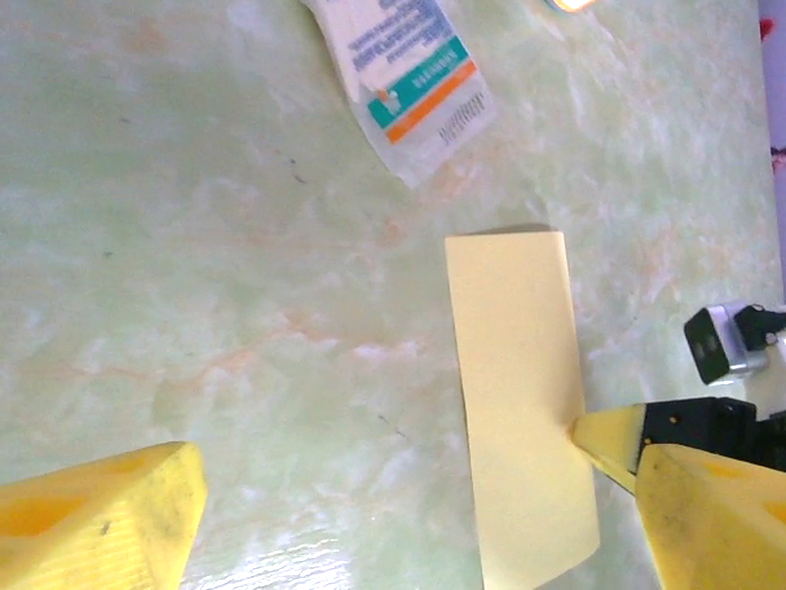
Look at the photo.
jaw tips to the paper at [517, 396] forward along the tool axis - 0.152 metres
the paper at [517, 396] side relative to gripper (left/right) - right
